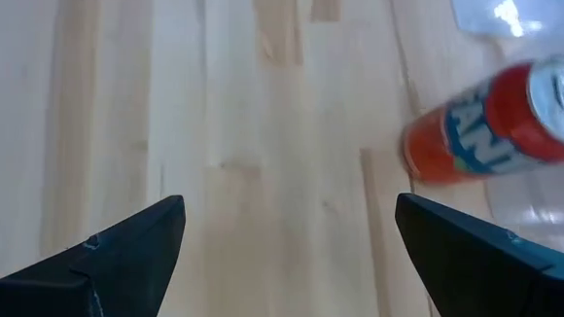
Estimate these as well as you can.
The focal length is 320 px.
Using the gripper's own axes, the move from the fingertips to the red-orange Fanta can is 125 millimeters to the right, 8 millimeters up and 78 millimeters forward.
